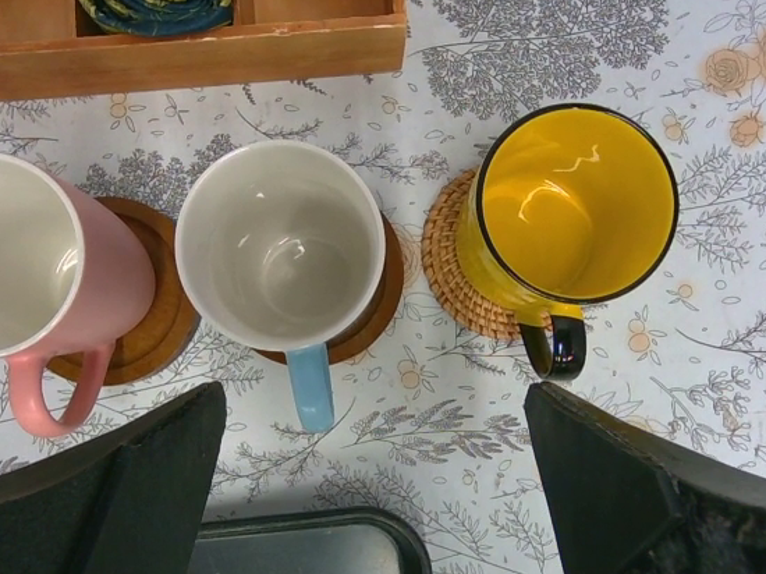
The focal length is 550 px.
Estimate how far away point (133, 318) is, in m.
0.287
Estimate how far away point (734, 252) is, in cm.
32.7
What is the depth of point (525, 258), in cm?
31.2
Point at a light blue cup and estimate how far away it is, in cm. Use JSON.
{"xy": [279, 231], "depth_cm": 30.1}
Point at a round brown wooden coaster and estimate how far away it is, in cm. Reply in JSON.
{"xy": [148, 348], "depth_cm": 30.9}
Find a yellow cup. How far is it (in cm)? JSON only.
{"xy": [573, 209], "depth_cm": 31.1}
